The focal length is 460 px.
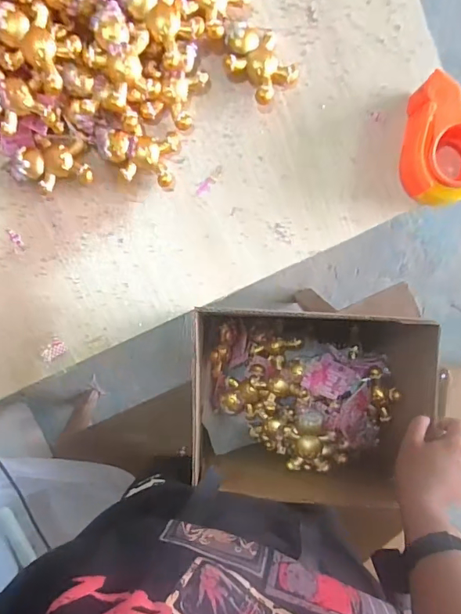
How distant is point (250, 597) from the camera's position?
10.52 inches

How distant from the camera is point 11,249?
2.259 ft

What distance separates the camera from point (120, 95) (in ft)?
2.113

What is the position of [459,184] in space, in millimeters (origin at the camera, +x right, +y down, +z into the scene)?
(316, -161, 686)

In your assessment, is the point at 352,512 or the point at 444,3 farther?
the point at 444,3

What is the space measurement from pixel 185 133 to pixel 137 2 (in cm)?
15.3

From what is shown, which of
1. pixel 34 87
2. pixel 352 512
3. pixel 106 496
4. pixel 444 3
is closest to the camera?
pixel 352 512

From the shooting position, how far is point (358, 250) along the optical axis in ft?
4.653

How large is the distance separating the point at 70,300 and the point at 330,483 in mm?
485

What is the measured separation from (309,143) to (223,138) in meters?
0.126

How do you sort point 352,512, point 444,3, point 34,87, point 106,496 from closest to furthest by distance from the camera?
point 352,512
point 34,87
point 106,496
point 444,3

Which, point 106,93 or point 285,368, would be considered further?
point 285,368

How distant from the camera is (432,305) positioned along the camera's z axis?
147.2 cm

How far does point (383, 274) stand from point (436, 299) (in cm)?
20.7

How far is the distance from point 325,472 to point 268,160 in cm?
48.4

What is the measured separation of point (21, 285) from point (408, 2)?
2.188 ft

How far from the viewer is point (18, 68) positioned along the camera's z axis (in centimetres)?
63.9

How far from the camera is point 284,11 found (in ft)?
2.369

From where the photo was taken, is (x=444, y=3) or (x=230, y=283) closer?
(x=230, y=283)

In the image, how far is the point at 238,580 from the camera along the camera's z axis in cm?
27.5

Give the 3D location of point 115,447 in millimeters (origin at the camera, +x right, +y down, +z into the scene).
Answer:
(-234, 288, 883)

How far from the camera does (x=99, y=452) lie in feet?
2.886

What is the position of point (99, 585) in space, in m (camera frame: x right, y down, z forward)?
(-0.077, 0.163, 0.238)
